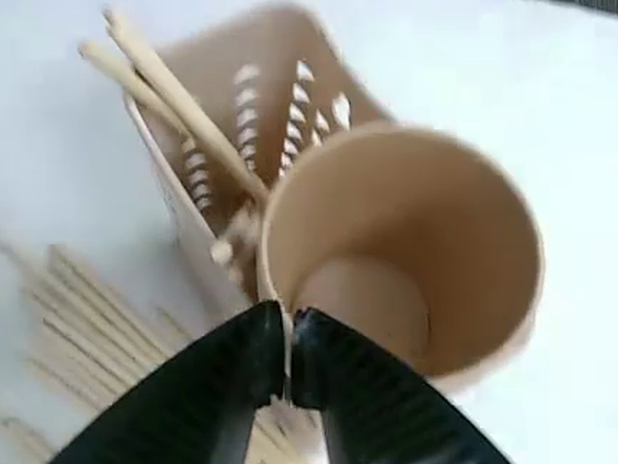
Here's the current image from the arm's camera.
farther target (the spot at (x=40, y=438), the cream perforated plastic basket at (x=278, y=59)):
spot at (x=40, y=438)
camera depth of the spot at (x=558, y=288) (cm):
37
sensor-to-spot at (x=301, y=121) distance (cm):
28
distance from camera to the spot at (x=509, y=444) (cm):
34
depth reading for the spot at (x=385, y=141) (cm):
19
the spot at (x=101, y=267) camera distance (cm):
36
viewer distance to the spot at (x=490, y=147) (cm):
40
